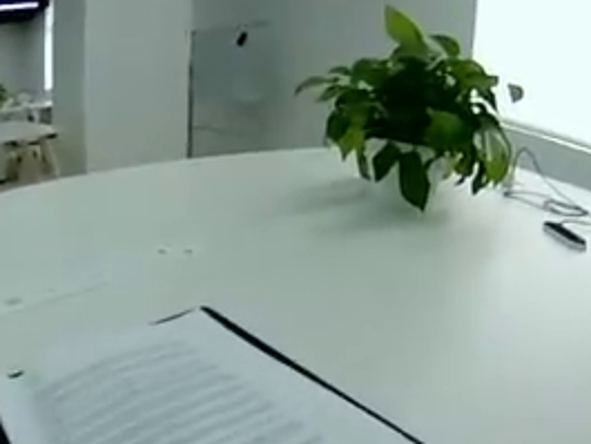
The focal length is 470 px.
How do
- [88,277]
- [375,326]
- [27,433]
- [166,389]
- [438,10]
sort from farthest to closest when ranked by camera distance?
[438,10] > [88,277] > [375,326] > [166,389] > [27,433]

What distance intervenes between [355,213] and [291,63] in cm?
256.8

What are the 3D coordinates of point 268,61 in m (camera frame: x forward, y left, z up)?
(3.283, 0.176, 1.179)

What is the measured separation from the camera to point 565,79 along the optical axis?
2010mm

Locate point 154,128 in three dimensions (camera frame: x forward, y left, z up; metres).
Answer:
(2.921, 0.888, 0.634)

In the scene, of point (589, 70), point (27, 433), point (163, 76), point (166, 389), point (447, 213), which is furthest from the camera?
point (163, 76)

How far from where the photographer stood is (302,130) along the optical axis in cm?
316.0

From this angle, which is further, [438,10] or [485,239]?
[438,10]

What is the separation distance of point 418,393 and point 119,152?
2.767 metres

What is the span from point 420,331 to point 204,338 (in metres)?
0.210

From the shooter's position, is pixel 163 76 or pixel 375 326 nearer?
pixel 375 326

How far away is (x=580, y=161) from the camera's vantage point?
199.3 centimetres

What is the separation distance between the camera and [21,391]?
287 millimetres

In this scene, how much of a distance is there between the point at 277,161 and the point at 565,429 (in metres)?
1.026

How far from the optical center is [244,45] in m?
3.318

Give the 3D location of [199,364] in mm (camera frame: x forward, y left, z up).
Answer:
(346, 74, -109)

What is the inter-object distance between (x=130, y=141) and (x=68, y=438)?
2.790 meters

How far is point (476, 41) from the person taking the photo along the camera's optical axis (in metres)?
2.300

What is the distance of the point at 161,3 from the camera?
2.686m

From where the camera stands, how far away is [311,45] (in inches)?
118.83

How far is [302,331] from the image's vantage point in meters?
0.424

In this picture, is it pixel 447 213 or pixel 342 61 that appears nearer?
pixel 447 213

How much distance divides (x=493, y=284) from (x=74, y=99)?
105.96 inches
